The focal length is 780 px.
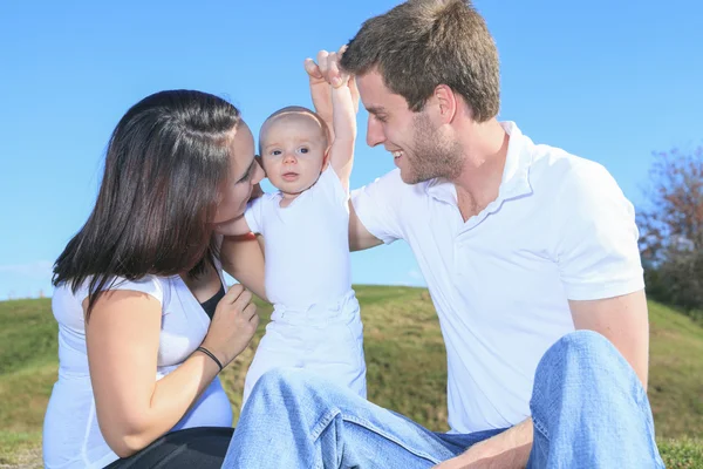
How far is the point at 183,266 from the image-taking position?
314 centimetres

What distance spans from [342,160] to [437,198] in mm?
505

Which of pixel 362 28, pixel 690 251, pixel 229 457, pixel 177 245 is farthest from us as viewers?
pixel 690 251

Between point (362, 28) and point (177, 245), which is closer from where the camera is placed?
point (177, 245)

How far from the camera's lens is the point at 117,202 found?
3.08 m

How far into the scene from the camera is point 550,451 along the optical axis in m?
2.21

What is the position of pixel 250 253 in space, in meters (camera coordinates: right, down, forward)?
(-0.52, 0.10, 3.99)

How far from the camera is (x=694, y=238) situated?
24.1 metres

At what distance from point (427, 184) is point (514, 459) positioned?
1324mm

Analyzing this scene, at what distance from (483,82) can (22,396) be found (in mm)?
10581

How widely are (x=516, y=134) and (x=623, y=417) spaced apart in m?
1.53

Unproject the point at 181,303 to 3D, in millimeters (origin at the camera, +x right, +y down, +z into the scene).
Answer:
(-705, 283, 3219)

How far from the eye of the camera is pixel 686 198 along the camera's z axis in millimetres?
24234

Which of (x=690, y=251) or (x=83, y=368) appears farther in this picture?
(x=690, y=251)

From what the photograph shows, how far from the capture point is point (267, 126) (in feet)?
12.1

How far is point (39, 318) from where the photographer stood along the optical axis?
15.5 meters

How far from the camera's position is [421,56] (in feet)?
11.5

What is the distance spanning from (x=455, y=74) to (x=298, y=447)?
5.97 feet

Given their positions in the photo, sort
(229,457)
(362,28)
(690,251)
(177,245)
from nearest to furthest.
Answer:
(229,457) → (177,245) → (362,28) → (690,251)

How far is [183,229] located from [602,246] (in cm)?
163

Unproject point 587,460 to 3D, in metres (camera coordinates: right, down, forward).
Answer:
(0.64, 0.62, 2.12)

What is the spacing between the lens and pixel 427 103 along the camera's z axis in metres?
3.51

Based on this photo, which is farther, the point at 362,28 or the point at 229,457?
the point at 362,28
